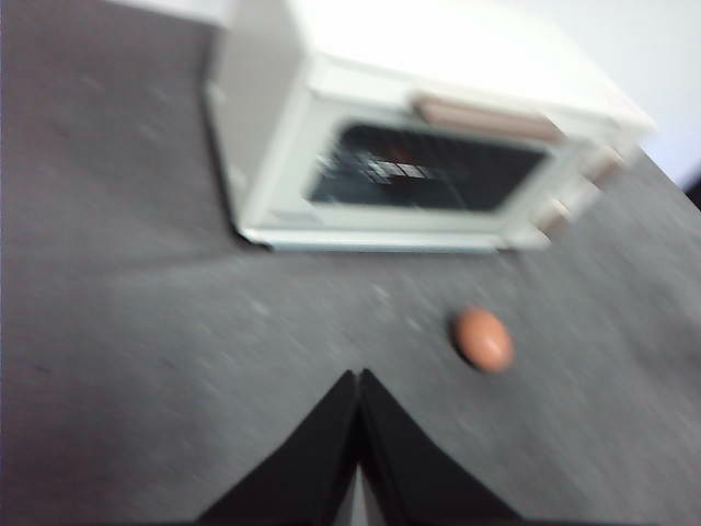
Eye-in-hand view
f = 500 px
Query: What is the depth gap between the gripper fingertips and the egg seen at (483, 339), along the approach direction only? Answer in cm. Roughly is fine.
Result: 30 cm
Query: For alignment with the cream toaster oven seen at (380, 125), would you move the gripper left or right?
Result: right
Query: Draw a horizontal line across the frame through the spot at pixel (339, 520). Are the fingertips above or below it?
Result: above
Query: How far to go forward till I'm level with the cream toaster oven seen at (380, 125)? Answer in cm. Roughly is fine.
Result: 27 cm
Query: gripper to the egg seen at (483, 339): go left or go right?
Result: right
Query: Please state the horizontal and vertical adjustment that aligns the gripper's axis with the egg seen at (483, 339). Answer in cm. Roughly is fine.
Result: right by 11 cm, down by 15 cm
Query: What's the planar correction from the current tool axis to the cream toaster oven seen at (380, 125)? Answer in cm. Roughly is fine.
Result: right by 1 cm, up by 4 cm
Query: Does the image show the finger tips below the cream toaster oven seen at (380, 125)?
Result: yes
